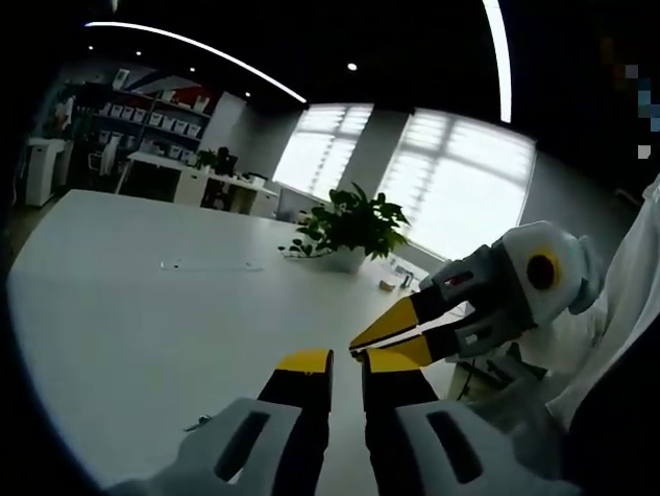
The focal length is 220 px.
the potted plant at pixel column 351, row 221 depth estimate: 88 centimeters
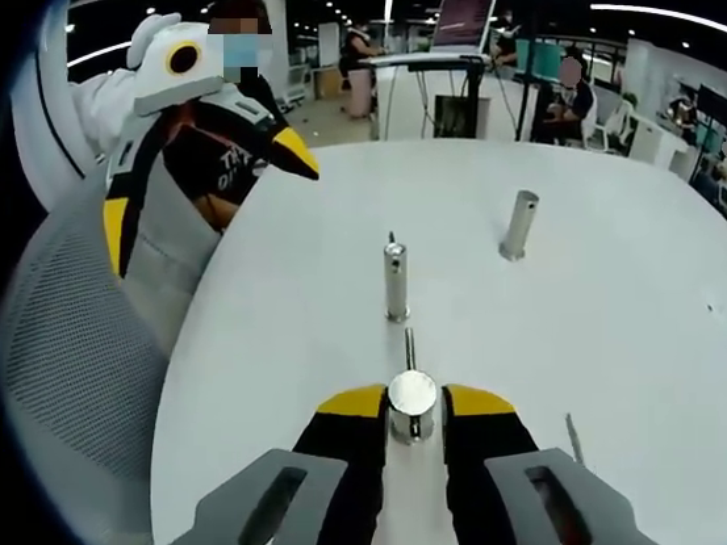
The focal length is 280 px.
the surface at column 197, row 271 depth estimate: 28 centimeters
